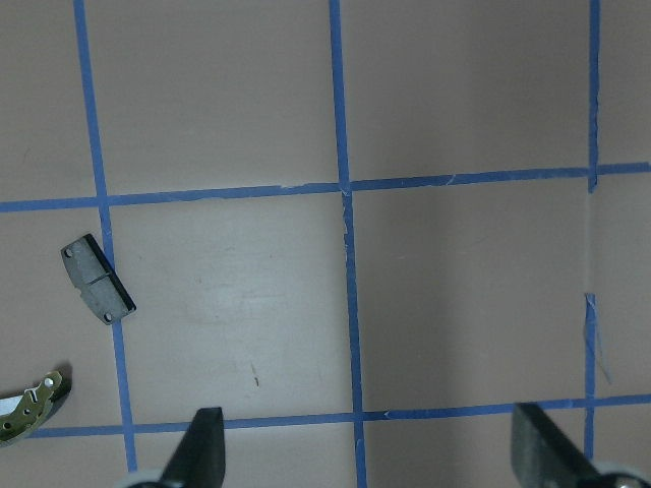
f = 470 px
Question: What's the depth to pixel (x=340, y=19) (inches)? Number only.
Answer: 17.5

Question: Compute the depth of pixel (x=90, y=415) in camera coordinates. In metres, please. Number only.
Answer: 0.495

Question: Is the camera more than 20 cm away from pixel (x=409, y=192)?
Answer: yep

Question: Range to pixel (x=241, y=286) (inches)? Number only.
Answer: 18.8

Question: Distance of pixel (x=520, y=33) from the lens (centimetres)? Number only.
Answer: 44.5

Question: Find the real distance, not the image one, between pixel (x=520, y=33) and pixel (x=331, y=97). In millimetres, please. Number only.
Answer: 188

